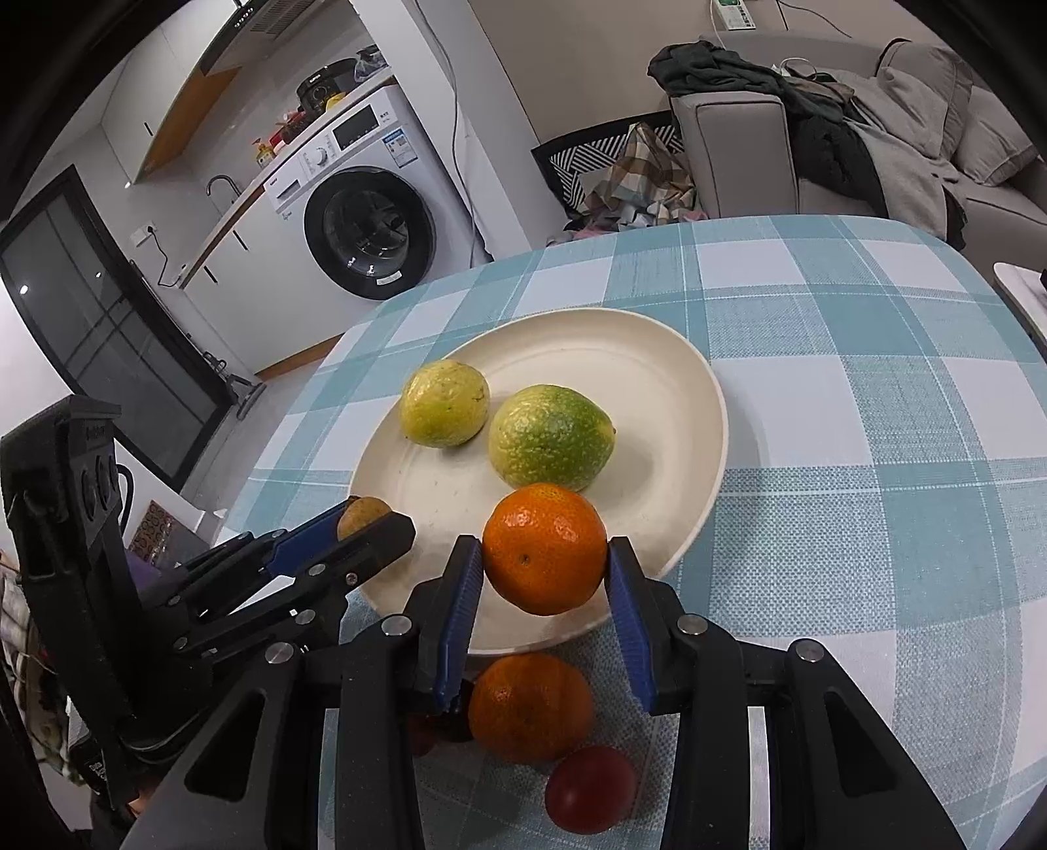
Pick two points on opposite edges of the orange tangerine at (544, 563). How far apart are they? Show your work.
True span ≈ 4.1 cm
Edge pixels: (544, 482), (544, 616)
Span in the image = 616 − 482 = 134 px
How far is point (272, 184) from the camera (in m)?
0.861
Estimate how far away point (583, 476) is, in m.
0.160
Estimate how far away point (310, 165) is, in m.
0.814
